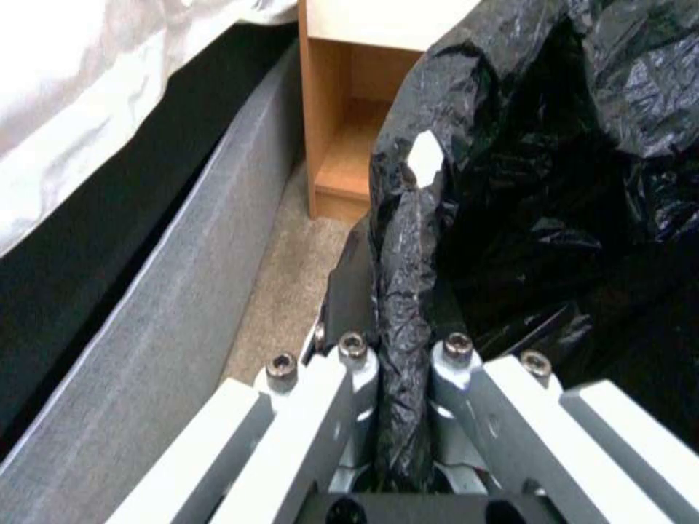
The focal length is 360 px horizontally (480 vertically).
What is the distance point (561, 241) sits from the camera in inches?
6.92

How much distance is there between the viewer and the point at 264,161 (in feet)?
2.07

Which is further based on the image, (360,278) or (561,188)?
(561,188)

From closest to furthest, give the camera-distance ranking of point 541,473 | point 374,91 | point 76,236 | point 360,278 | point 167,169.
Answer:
point 541,473
point 360,278
point 76,236
point 167,169
point 374,91

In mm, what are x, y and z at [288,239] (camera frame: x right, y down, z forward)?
(-121, -32, 707)

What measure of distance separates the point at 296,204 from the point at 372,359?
2.258 feet

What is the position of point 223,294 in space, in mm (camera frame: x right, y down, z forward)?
(-180, 36, 508)

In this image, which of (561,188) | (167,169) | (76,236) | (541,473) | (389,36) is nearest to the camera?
(541,473)

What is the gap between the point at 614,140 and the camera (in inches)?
5.52

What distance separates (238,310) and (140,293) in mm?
195

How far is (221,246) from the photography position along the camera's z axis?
1.618 ft

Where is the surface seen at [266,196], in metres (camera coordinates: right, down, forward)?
(-0.153, -0.090, 0.658)

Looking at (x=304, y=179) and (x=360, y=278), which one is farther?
(x=304, y=179)

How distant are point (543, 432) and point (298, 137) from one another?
80.4 cm

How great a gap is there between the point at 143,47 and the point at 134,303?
19.4 centimetres

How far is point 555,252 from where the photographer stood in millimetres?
179

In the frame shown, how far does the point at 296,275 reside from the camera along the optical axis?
0.66 m

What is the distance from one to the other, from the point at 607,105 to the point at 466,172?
0.06 metres

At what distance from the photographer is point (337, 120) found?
80.3 cm

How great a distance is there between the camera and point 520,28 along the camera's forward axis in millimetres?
127

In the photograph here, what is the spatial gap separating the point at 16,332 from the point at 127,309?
9.9 centimetres

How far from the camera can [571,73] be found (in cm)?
13.9
